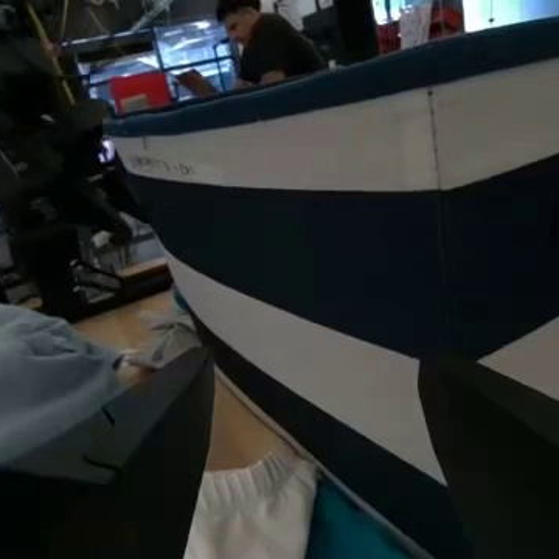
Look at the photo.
Which way is the white garment @ (x=252, y=519), left or right of the gripper jaws? -> Left.
Along the gripper's pointing direction, how far is the fingertip plane from the white garment @ (x=252, y=519) in millimetres? -> 117 mm.
Compute the up-down displacement of the white garment @ (x=252, y=519) from the gripper's pointing axis in the end effector's frame. I need it in millimetres. -> Down 164 mm.
